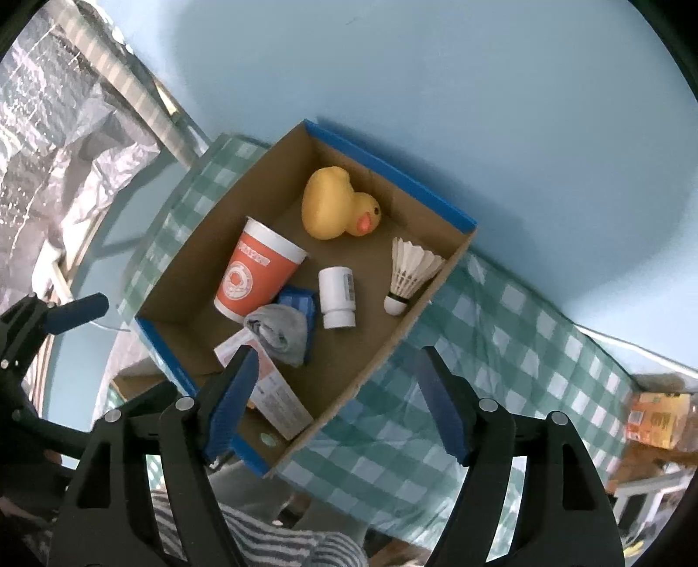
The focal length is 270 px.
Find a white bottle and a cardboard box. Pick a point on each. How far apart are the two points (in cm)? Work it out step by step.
White bottle: at (338, 304), depth ≈ 27.7 cm
Cardboard box: at (178, 317), depth ≈ 28.4 cm
Gap in the image plane ≈ 20.1 cm
Depth gap = 28.4 - 27.7 = 0.7 cm
Total distance = √(gap in the image plane² + depth gap²) = √(20.1² + 0.7²) = 20.1 cm
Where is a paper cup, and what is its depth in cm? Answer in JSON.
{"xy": [262, 262], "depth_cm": 25.6}
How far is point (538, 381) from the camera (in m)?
0.266
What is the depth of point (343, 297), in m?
0.279
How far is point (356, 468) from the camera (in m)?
0.273
